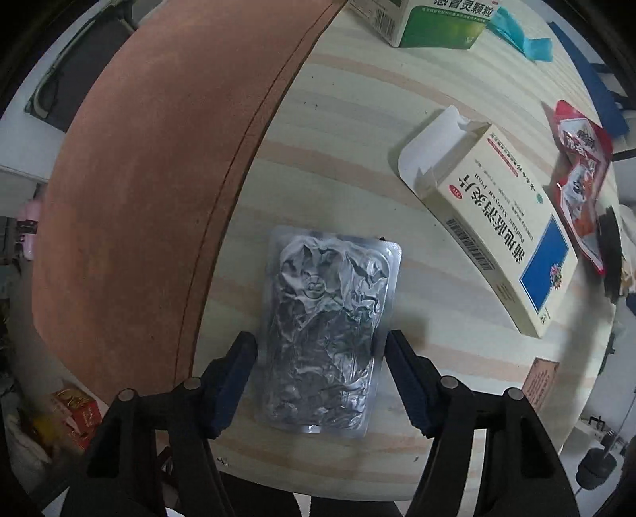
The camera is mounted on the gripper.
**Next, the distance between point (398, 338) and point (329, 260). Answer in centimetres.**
4.8

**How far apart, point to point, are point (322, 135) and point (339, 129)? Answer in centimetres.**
0.9

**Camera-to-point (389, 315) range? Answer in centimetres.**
11.1

